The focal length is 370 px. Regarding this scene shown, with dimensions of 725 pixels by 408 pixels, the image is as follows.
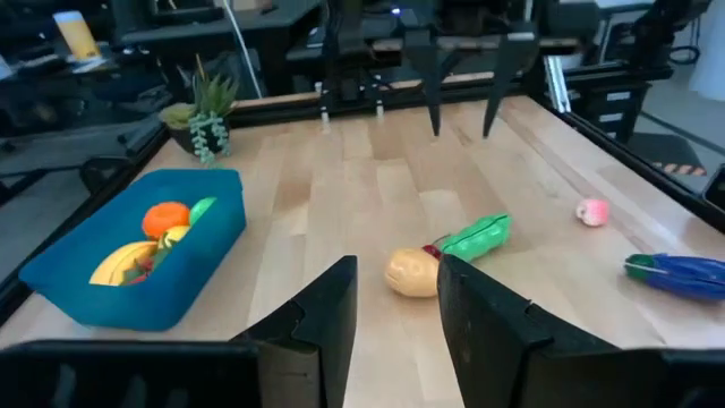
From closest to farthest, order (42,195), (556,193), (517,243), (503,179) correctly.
(517,243), (556,193), (503,179), (42,195)

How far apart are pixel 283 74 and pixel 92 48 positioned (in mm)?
1482

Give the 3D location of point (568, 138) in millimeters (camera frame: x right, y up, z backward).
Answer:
(309, 105, -556)

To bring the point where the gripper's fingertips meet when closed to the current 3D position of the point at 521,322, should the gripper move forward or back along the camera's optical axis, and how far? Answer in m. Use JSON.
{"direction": "back", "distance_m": 0.044}

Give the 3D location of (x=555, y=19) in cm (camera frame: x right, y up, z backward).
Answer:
(14.2, 14.1, -27.2)

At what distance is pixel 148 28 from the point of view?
1003mm

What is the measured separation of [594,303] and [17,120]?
175.72 inches

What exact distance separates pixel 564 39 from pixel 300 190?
344 mm

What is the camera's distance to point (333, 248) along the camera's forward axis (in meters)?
0.396

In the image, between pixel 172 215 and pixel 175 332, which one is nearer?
pixel 175 332

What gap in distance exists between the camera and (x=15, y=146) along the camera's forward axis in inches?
123.36

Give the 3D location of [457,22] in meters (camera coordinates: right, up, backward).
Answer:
(0.076, 0.154, -0.303)

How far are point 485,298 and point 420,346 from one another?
0.761 ft

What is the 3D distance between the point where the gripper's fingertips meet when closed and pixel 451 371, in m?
0.195

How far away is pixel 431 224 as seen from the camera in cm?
41.5

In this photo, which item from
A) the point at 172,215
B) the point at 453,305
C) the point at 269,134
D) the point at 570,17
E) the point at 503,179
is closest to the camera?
the point at 453,305

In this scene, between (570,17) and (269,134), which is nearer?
(570,17)

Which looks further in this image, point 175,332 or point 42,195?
point 42,195

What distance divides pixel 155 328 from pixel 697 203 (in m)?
0.556

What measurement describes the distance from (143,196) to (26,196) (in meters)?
2.747

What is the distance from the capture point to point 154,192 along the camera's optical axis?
443 millimetres

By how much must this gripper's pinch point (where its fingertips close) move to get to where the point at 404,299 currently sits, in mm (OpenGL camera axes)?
(25, -63, -219)

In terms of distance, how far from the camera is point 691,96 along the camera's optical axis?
2.645 m

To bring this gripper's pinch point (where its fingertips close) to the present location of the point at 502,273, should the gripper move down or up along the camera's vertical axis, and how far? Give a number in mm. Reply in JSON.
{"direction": "down", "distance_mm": 42}

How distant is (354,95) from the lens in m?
0.717

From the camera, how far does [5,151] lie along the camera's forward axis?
10.087 feet

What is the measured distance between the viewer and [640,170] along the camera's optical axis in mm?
469
